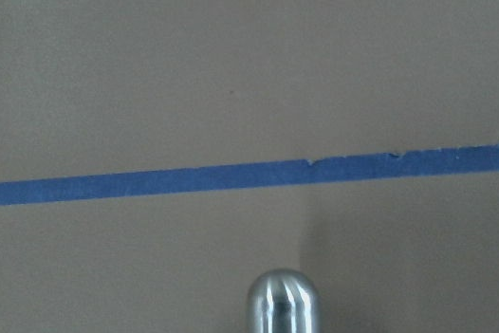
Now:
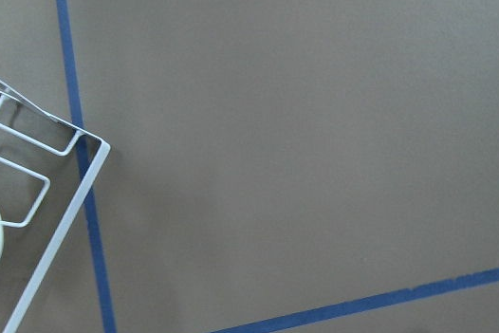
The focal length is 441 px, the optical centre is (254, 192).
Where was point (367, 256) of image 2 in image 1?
[241, 89]
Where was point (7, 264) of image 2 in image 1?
out of view
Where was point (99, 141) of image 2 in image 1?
out of view
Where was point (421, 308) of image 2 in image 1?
[322, 201]
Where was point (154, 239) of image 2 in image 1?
out of view
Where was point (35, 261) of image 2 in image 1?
out of view
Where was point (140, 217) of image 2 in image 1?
out of view
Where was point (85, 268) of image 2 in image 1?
out of view
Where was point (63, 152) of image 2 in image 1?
out of view
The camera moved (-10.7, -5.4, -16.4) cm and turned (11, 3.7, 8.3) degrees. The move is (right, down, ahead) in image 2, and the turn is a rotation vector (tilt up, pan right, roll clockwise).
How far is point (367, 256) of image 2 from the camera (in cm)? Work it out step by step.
In image 1: (241, 89)
Lens distortion: small
Without the rotation = (241, 89) rotated by (-11, -3.7, -8.3) degrees = (205, 180)
Shift in x = 205 - 367 = -162 px
Pixels from centre = 205 - 254 = -49 px
Depth = (focal length * move right - pixels from centre * move ahead) / shift = (441 * (-10.7) - (-49) * (-16.4)) / (-162) = (-4718.7 - 803.6) / (-162) = -5522.3 / (-162) = 34.1 cm
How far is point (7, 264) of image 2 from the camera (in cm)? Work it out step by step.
In image 1: out of view, so can't triangulate
Depth by eye ~ 36.5 cm
